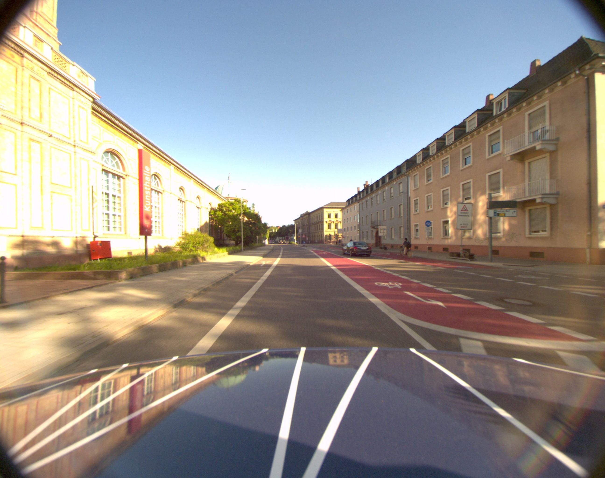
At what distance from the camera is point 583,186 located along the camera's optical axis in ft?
40.3

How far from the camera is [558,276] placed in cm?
915

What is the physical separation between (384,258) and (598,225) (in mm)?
11414

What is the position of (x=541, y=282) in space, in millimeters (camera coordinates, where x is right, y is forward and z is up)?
(8724, 7782, -1505)

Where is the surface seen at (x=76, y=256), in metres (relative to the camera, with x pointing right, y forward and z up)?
(-11.65, 10.89, -0.77)

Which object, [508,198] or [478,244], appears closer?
[508,198]

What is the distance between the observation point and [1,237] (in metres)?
7.83

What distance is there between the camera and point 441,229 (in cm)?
2406

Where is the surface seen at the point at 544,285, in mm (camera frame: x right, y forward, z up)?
(8313, 7319, -1516)

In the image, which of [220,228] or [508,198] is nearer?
[508,198]

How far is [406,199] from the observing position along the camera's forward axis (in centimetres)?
3129

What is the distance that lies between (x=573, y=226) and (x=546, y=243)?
169cm

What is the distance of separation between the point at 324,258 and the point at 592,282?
14205 mm

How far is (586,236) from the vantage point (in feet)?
39.9

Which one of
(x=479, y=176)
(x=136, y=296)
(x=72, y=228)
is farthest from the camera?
(x=479, y=176)

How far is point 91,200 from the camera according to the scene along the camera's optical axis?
38.8ft

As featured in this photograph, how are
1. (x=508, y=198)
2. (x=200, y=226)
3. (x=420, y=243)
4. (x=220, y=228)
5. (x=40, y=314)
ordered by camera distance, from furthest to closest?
(x=220, y=228), (x=200, y=226), (x=420, y=243), (x=508, y=198), (x=40, y=314)

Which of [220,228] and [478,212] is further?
[220,228]

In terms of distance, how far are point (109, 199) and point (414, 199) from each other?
32.4 m

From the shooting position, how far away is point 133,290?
6.92 metres

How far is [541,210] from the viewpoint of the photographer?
1451 centimetres

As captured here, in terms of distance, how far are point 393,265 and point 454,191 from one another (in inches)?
589

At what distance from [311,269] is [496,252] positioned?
54.6 ft
